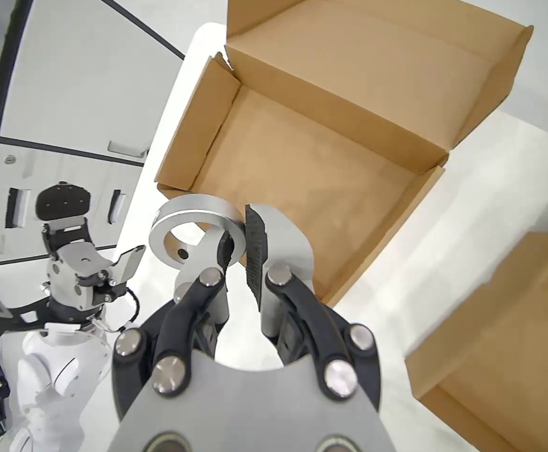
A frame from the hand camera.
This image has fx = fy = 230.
**Question:** What distance separates point x=241, y=21 from the camera, in meters? Leave out the unit.
**Answer:** 0.28

**Question:** Give me the range from the camera to point x=398, y=148. Use meters. Leave out the unit.
**Answer:** 0.26

**Question:** Point x=428, y=5 farther than point x=84, y=267 by, in meters? Leave out the unit.
**Answer:** 0.05

**Question:** I want to know how far point x=335, y=86 is from the camera. Use meters. Leave out the unit.
**Answer:** 0.25

**Question:** Could you estimate how far point x=159, y=430 is from the camera, in meters? Leave out the unit.
**Answer:** 0.05

**Question:** Quick one: depth of point x=358, y=8, in meters? Leave out the unit.
**Answer:** 0.32

